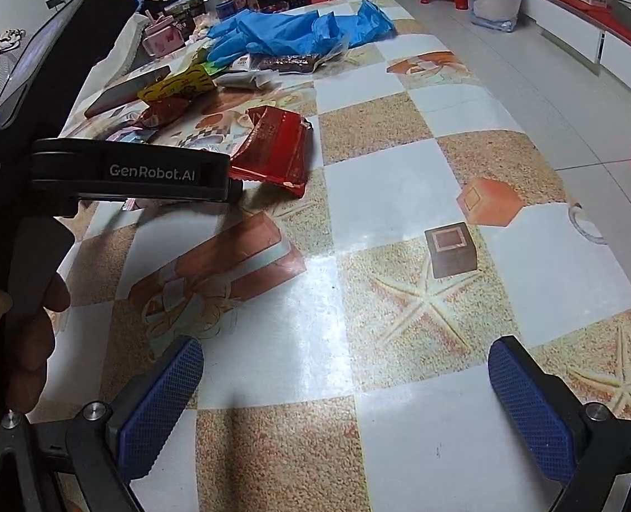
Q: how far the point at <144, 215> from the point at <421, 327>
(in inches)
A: About 7.5 inches.
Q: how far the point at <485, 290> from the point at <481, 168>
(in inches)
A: About 2.8 inches.
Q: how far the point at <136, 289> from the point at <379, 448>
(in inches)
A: About 5.9 inches.
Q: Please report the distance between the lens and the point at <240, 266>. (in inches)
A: About 6.5 inches.
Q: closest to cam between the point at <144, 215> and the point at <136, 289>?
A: The point at <136, 289>.
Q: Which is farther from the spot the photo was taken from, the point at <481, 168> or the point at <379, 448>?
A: The point at <481, 168>.
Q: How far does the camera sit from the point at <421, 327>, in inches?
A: About 4.8 inches.
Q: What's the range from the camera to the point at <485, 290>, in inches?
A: About 4.8 inches.
